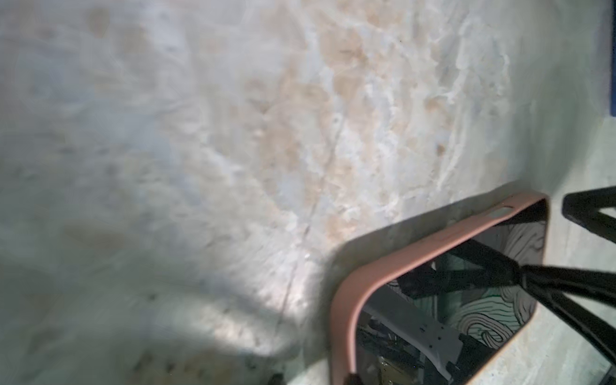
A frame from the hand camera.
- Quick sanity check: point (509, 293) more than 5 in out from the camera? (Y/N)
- Y
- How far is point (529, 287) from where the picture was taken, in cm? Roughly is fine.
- Approximately 16 cm
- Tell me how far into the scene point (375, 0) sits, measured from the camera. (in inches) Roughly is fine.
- Approximately 4 in
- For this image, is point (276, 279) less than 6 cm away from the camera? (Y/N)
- N
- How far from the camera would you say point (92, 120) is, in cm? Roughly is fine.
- Approximately 6 cm
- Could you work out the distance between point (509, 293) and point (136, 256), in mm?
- Approximately 170 mm
